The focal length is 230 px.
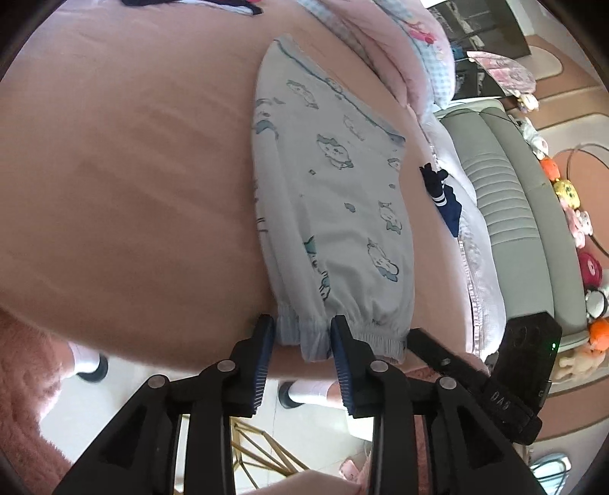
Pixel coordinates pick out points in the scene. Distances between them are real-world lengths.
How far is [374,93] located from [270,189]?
0.504 metres

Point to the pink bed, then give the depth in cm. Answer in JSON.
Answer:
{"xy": [133, 182], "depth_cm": 8.8}

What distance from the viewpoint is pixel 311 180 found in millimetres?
168

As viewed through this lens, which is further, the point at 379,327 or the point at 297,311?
the point at 379,327

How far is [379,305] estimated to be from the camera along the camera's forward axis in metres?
0.164

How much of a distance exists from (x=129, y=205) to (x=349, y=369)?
0.386 feet

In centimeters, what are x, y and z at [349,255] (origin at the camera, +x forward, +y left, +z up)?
(16.3, -3.4, 0.2)

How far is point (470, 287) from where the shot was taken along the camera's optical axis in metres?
0.529

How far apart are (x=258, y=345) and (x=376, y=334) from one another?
0.329ft

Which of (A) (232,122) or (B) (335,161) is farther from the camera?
(B) (335,161)

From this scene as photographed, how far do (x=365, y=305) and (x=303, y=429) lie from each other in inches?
27.74

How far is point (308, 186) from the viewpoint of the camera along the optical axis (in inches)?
6.43

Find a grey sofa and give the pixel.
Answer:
[525,213]

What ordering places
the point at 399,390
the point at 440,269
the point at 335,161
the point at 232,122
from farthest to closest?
the point at 440,269 > the point at 335,161 > the point at 232,122 > the point at 399,390

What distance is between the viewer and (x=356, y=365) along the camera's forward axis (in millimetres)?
81

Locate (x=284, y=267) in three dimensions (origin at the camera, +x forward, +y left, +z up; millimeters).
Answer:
(121, 9, -4)

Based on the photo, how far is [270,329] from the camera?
108 mm

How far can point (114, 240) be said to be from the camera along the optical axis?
3.08 inches

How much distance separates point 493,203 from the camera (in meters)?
0.798
